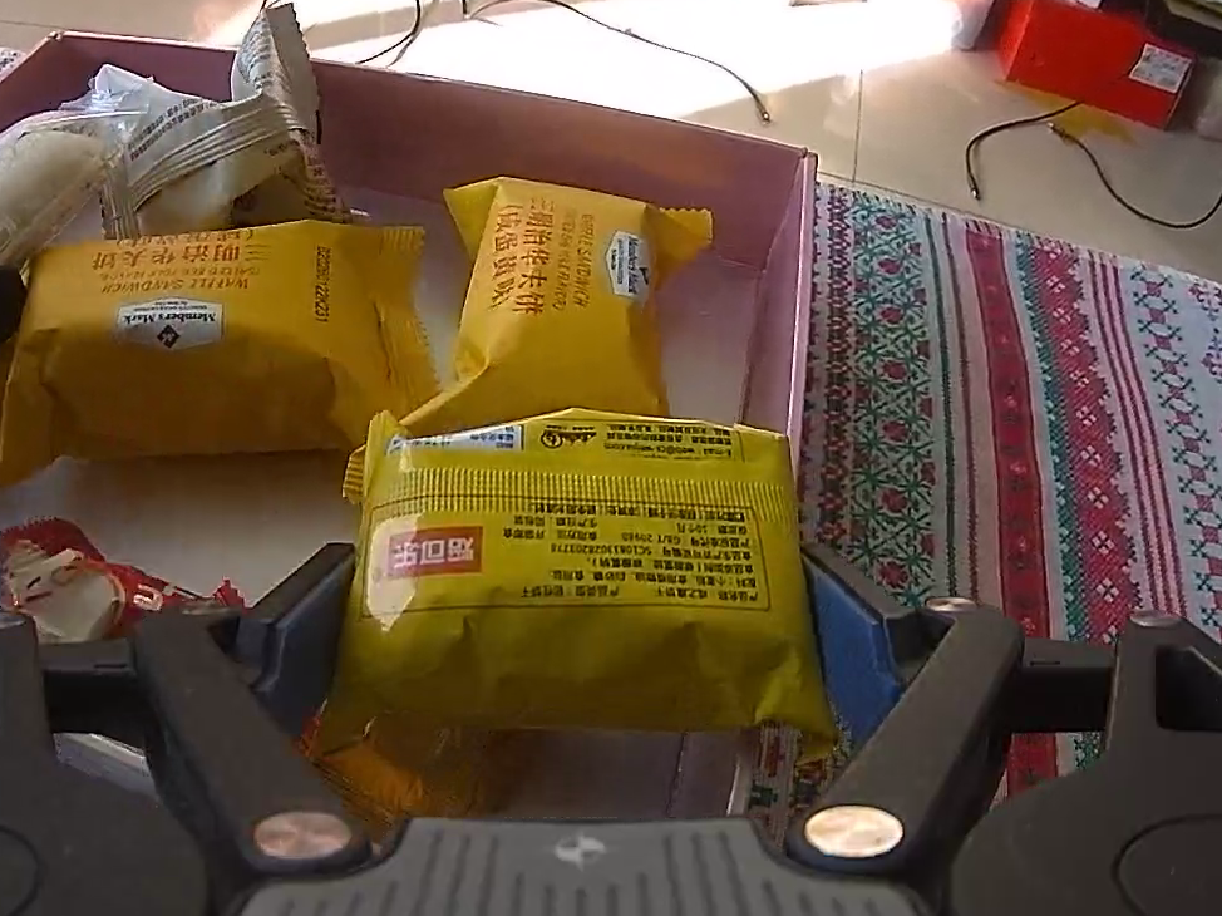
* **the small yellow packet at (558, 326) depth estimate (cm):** 18.4
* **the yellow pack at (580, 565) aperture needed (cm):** 5.9
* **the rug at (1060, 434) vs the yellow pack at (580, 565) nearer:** yellow pack
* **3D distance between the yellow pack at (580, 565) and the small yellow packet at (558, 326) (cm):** 7.5
